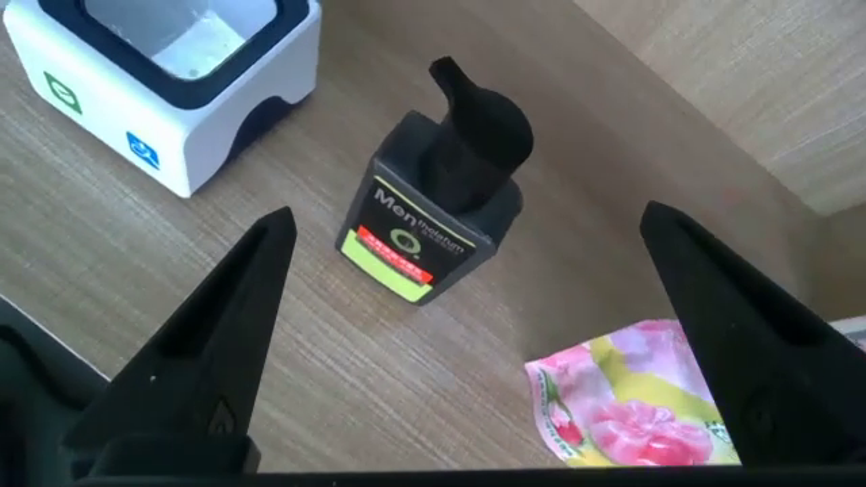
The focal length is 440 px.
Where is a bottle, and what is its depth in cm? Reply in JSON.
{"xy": [433, 203], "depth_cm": 17.0}
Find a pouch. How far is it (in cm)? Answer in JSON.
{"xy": [629, 406], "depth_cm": 18.3}
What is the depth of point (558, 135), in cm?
34.6
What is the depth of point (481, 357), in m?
0.255
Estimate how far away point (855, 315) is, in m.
0.344
